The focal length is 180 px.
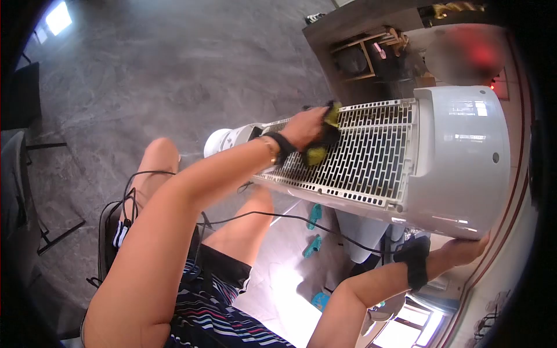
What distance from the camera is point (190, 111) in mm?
852

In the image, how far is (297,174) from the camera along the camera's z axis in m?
0.399

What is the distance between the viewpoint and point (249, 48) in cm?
97.9

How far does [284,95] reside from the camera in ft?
3.773

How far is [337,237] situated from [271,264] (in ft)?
2.356

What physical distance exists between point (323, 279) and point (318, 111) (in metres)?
1.793

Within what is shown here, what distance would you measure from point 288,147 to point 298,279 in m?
1.518

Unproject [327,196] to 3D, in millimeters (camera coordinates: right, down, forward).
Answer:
(102, 55, 306)

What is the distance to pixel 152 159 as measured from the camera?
41.3cm

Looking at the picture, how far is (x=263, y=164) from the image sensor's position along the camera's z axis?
0.967ft

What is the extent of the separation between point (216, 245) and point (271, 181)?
0.241 metres

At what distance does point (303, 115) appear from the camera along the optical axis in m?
0.346

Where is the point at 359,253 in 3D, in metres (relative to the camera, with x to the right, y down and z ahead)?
(0.803, 0.782, 1.319)

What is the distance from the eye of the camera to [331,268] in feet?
5.091

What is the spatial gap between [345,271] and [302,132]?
2.026 m

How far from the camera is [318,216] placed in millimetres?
1372

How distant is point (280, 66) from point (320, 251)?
5.137 ft

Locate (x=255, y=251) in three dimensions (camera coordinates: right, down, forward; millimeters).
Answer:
(-47, 268, 511)
